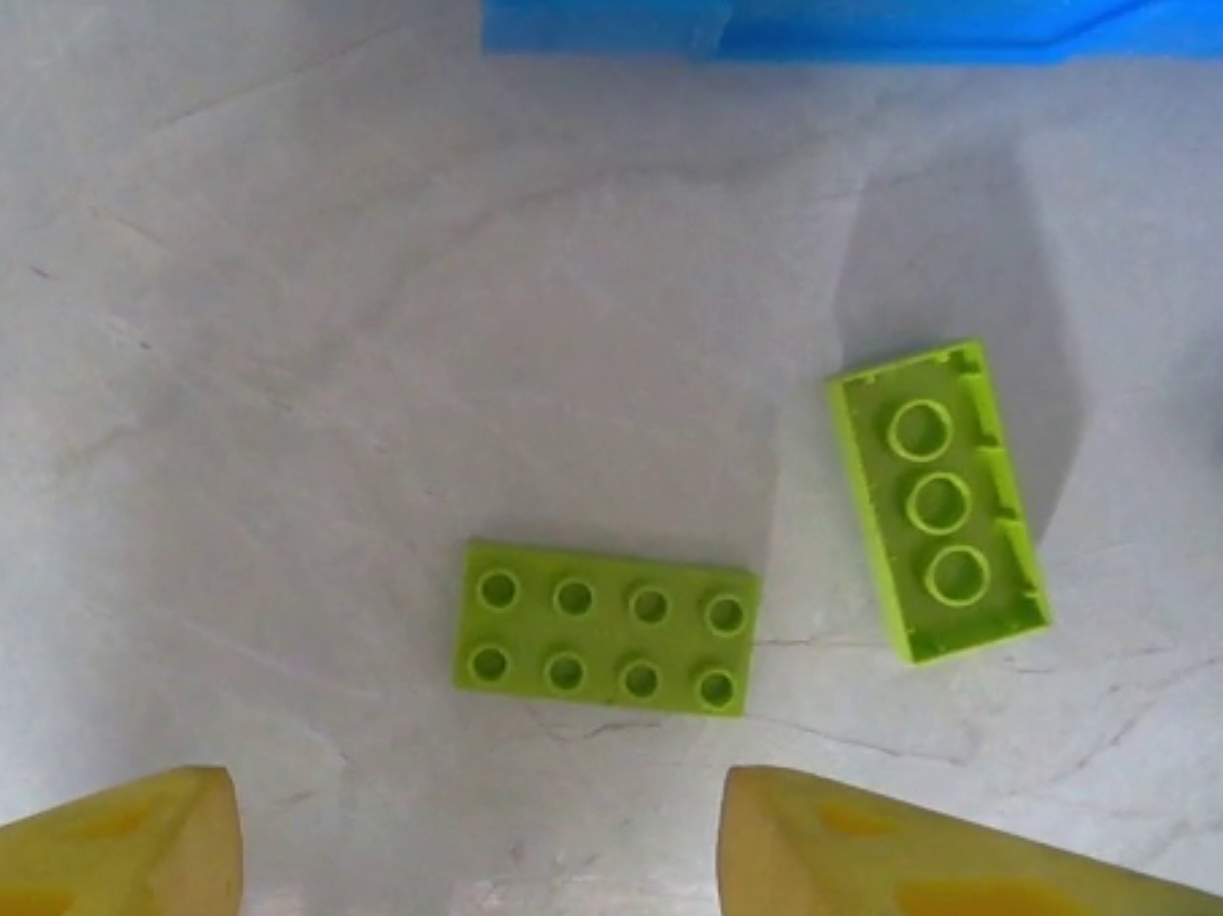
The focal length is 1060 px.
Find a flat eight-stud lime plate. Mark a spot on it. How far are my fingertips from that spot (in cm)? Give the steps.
Where the fingertips would meet: pixel (479, 826), depth ≈ 9.3 cm
Flat eight-stud lime plate: pixel (603, 630), depth ≈ 22.4 cm
Forward = object depth - fingertip depth = 22.4 - 9.3 = 13.1 cm
Right of the fingertips ≈ 2.7 cm
Down from the fingertips ≈ 0.8 cm
Distance = √(forward² + right² + down²) = √(13.1² + 2.7² + 0.8²) = 13.4 cm
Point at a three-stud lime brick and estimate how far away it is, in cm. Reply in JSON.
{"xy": [938, 501], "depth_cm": 22.2}
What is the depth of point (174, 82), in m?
0.23
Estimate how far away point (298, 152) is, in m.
0.23
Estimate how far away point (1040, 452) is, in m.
0.23
